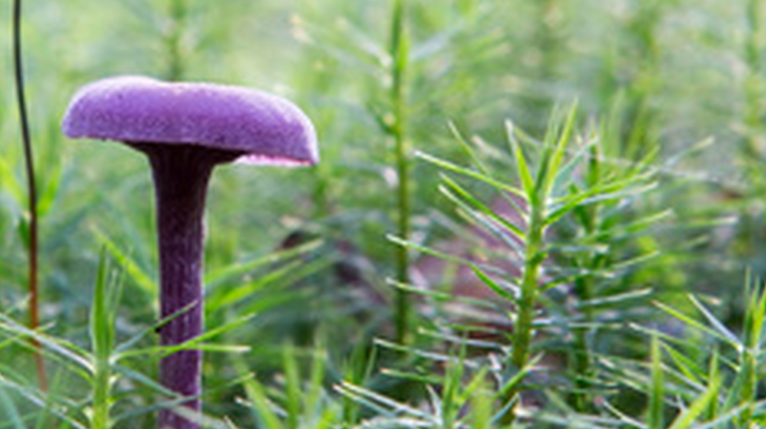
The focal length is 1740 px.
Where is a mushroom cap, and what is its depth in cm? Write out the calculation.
Location: (193, 120)
Edge pixels: (70, 103), (315, 136)
Size in pixels = √((315 - 70)² + (136 - 103)²) = 247 px
Actual size ≈ 2.3 cm
Depth = focal length × actual size / size in pixels = 1740 × 2.3 / 247 = 16.2 cm
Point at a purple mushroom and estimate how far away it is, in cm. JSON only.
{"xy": [183, 196], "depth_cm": 17.6}
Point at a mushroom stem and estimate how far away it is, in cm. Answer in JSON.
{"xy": [179, 285], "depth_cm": 17.3}
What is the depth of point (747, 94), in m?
0.221
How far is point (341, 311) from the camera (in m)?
0.194
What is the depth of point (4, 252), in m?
0.196
